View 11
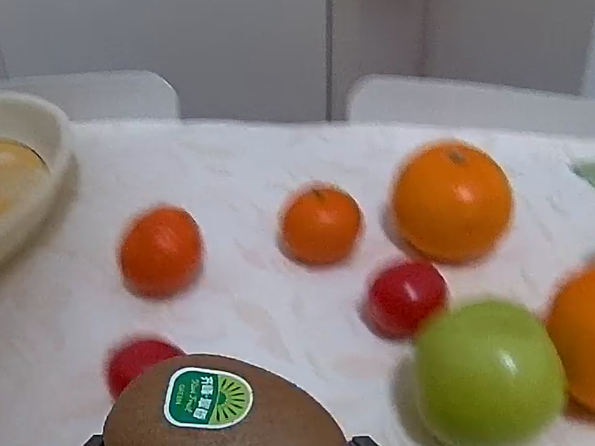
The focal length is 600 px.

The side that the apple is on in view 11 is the right.
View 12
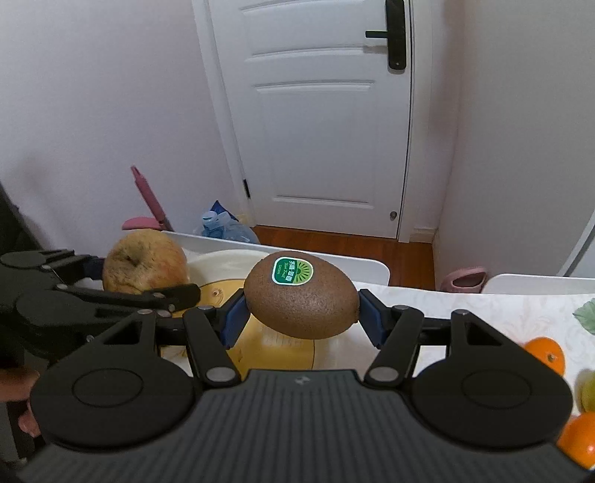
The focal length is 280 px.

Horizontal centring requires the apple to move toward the right.
